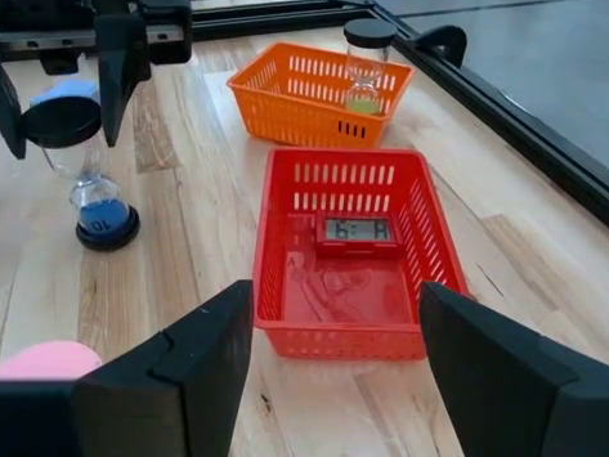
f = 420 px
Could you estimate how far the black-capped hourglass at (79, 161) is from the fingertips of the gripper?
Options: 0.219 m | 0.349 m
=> 0.219 m
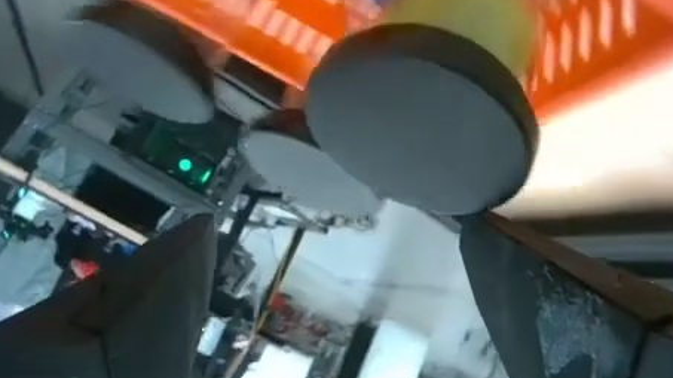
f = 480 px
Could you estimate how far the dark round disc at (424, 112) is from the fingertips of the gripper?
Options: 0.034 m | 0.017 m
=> 0.034 m
